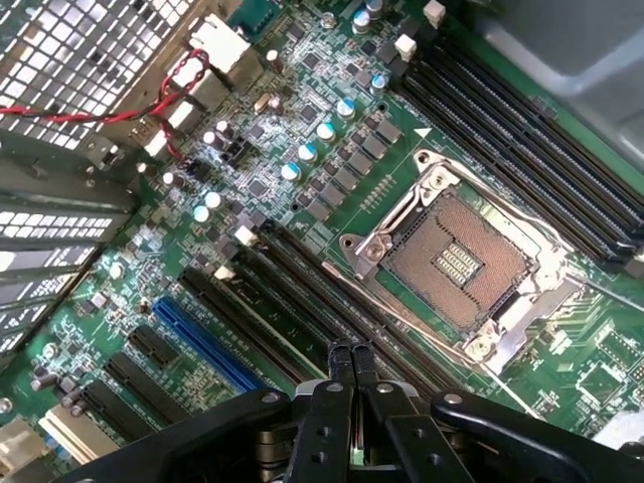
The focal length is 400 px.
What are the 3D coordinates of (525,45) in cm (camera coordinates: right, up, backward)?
(9.6, 9.4, -18.4)

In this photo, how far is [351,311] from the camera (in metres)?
0.199

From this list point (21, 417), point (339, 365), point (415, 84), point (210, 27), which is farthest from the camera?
point (21, 417)

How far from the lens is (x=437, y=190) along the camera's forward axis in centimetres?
19.3

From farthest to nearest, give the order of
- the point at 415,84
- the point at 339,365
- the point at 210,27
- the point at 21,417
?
the point at 21,417 > the point at 415,84 > the point at 210,27 > the point at 339,365

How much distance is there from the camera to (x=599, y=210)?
7.50 inches

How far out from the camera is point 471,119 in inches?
7.49

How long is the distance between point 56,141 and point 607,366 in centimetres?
27.0

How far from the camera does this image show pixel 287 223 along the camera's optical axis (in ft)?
0.664

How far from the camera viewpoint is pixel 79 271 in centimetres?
20.8

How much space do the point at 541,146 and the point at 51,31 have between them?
20.4 centimetres

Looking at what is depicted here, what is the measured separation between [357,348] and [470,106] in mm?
129

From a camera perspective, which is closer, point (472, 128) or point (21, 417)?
point (472, 128)

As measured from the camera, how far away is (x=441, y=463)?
0.074 meters

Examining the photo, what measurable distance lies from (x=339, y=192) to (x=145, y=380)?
0.141 meters

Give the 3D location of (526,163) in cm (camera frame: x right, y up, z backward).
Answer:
(9.9, 4.0, -19.0)

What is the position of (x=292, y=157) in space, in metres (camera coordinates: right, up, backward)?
(-0.015, 0.045, -0.202)

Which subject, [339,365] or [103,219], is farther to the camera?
[103,219]

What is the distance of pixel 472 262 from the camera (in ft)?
0.639

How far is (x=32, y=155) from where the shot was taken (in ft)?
0.507

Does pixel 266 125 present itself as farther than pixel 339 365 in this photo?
Yes

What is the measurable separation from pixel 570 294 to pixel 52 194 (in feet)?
0.731

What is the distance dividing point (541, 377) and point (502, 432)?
127 mm
